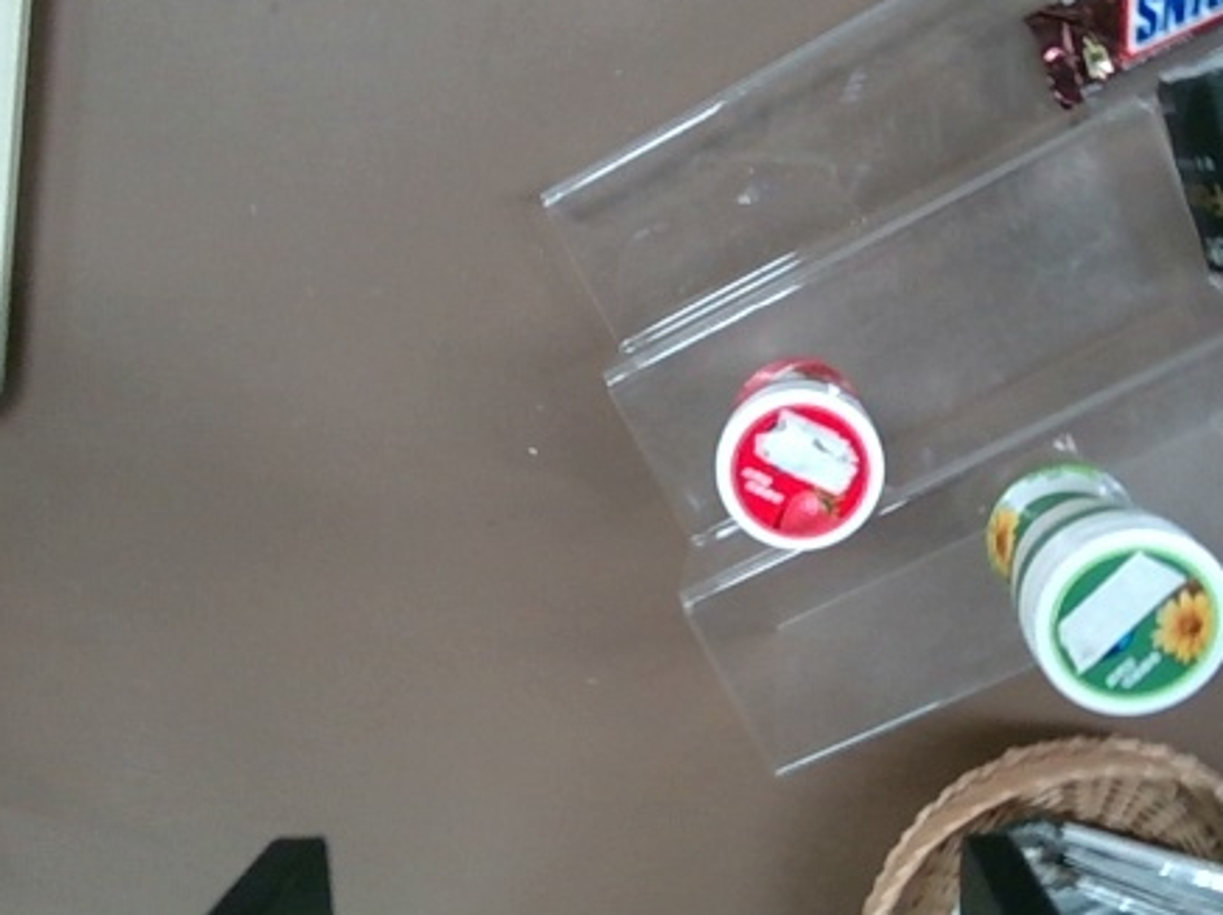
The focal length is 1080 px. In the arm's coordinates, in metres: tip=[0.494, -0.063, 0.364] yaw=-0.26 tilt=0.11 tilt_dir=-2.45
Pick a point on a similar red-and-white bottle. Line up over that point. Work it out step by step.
Similar red-and-white bottle: pixel (796, 460)
Going straight down, the gripper lands at: (732, 500)
Error right in the picture ≈ 0.020 m
Error up in the picture ≈ 0.013 m
Picture right, in the arm's axes = (cos(yaw), sin(yaw)) = (cos(-0.26), sin(-0.26)) = (0.966, -0.257)
Picture up, in the arm's axes = (-sin(yaw), cos(yaw)) = (0.257, 0.966)
Move = error right × picture right + error up × picture up = 0.020 × (0.966, -0.257) + 0.013 × (0.257, 0.966) = (0.023, 0.007) m
Target = tip + move = (0.494, -0.063) + (0.023, 0.007) = (0.517, -0.056) m
Distance to move = √(0.023² + 0.007²) = 0.024 m
Already lined up (within 0.02 m)? 0.024 ≥ 0.02, so no
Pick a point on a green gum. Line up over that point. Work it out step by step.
Green gum: pixel (1123, 608)
Going straight down, the gripper lands at: (732, 500)
Error right in the picture ≈ 0.109 m
Error up in the picture ≈ -0.016 m
Picture right, in the arm's axes = (cos(yaw), sin(yaw)) = (cos(-0.26), sin(-0.26)) = (0.966, -0.257)
Picture up, in the arm's axes = (-sin(yaw), cos(yaw)) = (0.257, 0.966)
Move = error right × picture right + error up × picture up = 0.109 × (0.966, -0.257) + (-0.016) × (0.257, 0.966) = (0.101, -0.043) m
Target = tip + move = (0.494, -0.063) + (0.101, -0.043) = (0.595, -0.106) m
Distance to move = √(0.101² + (-0.043)²) = 0.110 m
Already lined up (within 0.02 m)? 0.110 ≥ 0.02, so no
